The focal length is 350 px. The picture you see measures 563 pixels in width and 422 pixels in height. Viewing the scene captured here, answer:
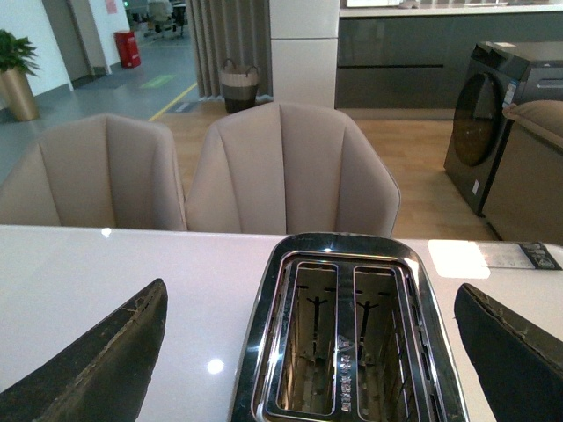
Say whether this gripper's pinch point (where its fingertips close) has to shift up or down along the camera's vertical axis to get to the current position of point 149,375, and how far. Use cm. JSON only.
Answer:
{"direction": "down", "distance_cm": 2.0}

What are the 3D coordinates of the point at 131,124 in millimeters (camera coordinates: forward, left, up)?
(813, 349, 211)

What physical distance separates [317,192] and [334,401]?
0.695m

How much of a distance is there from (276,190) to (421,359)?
2.196 ft

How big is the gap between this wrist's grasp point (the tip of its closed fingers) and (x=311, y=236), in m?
0.275

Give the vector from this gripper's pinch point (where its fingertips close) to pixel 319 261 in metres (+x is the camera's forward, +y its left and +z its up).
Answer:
(0.240, -0.029, -0.023)

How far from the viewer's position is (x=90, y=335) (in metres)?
0.074

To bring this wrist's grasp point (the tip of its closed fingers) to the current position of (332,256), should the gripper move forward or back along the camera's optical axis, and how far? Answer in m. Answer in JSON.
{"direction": "forward", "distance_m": 0.246}

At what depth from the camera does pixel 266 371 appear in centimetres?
24.5

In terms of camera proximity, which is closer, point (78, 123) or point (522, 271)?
point (522, 271)

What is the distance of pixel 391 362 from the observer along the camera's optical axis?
1.054ft

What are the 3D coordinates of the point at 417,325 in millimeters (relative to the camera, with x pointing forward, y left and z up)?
(277, -108, -88)

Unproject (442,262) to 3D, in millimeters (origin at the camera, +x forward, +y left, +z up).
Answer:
(622, -288, -85)

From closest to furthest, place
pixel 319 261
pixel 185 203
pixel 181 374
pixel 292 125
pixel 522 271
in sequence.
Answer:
pixel 319 261
pixel 181 374
pixel 522 271
pixel 185 203
pixel 292 125

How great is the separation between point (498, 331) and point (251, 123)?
80.7 centimetres

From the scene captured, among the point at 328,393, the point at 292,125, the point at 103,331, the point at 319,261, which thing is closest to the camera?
the point at 103,331

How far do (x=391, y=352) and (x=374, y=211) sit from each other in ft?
1.814

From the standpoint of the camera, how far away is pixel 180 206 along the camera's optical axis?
0.761 metres

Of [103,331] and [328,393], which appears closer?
[103,331]

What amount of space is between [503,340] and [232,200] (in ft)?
2.603

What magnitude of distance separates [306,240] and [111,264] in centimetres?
44.9

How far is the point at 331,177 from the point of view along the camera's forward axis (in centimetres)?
87.7

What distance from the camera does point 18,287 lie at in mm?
602

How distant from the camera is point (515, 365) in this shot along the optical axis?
0.254ft

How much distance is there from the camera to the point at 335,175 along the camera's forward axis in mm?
875

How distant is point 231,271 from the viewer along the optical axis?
0.625m
